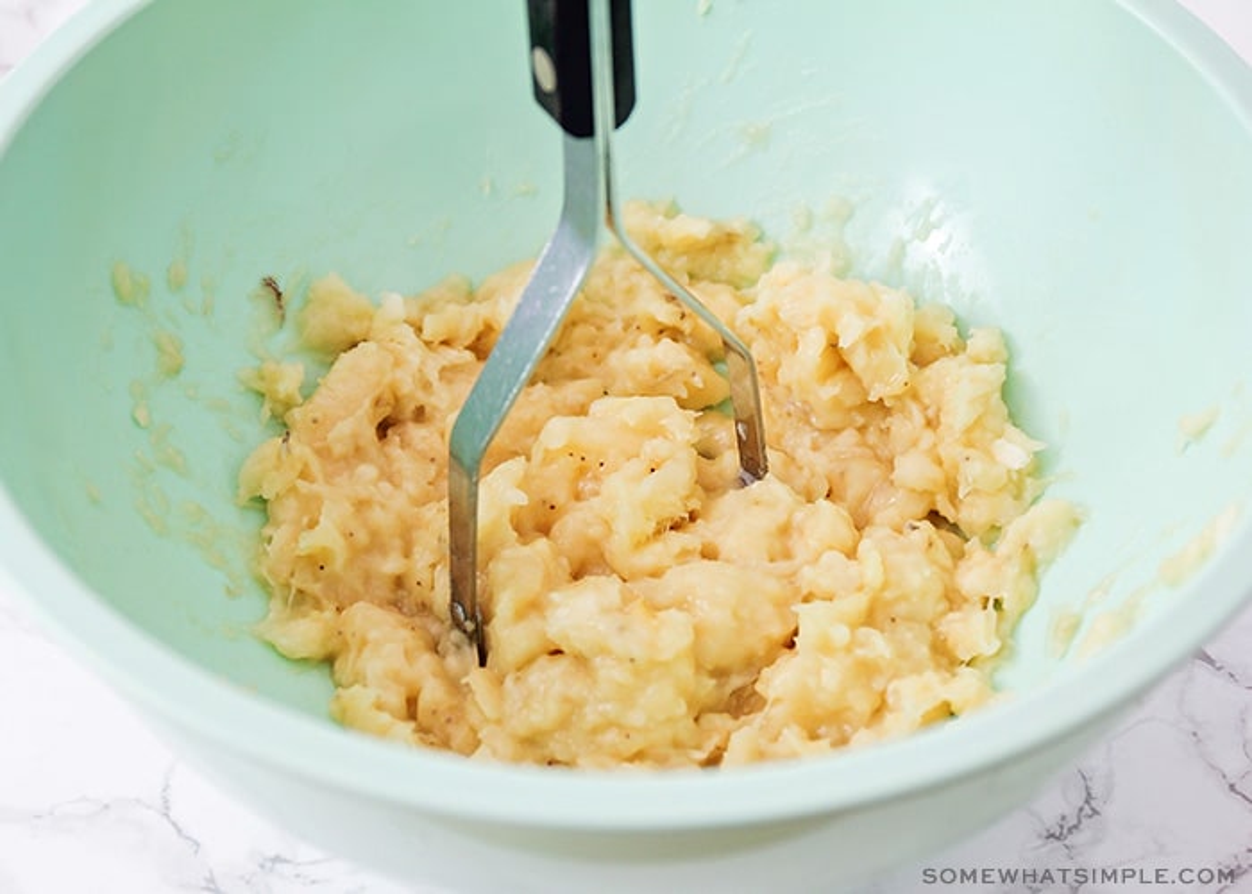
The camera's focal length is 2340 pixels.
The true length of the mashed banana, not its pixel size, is 0.16 m.
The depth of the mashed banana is 0.46 m.
